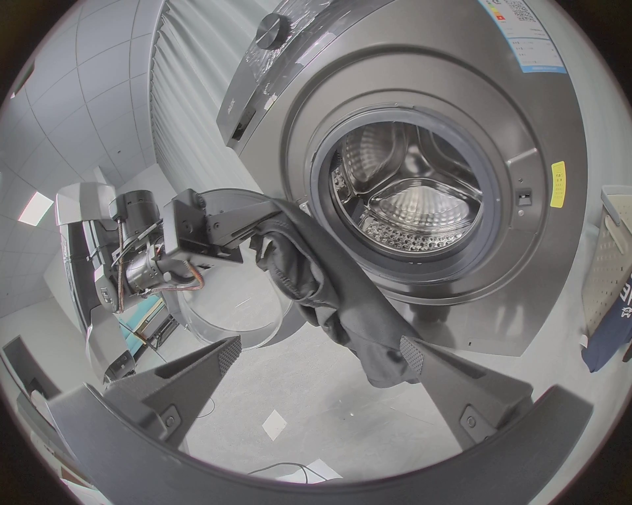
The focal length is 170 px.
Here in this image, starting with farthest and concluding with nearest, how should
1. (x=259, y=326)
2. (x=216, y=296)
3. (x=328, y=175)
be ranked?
(x=259, y=326) > (x=216, y=296) > (x=328, y=175)

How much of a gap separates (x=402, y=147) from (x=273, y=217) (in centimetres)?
46.3

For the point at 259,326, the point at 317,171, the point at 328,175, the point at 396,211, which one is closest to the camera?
the point at 317,171

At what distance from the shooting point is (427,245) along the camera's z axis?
496mm

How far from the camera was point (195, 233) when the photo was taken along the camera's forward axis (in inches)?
5.28

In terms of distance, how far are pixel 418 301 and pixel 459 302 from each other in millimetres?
96

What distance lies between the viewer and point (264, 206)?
15.5 cm

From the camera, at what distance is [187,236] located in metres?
0.124

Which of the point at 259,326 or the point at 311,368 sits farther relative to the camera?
the point at 311,368

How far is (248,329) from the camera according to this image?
1.521 ft

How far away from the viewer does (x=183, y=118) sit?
1.180 meters

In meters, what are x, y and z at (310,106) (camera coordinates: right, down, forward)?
(-0.009, -0.224, 0.214)

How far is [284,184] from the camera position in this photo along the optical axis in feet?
1.229

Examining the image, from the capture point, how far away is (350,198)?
62.8 cm

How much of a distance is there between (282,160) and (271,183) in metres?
0.083

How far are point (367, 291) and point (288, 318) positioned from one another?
35.0 cm

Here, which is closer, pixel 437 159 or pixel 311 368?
pixel 437 159

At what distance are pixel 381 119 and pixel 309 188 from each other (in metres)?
0.191

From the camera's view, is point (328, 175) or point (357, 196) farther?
point (357, 196)

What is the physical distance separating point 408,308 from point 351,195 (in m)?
0.444

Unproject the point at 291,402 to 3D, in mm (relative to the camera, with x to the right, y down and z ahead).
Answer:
(-98, 583, 524)

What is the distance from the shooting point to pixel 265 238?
155 millimetres

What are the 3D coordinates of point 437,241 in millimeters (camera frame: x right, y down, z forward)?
(391, -34, 482)
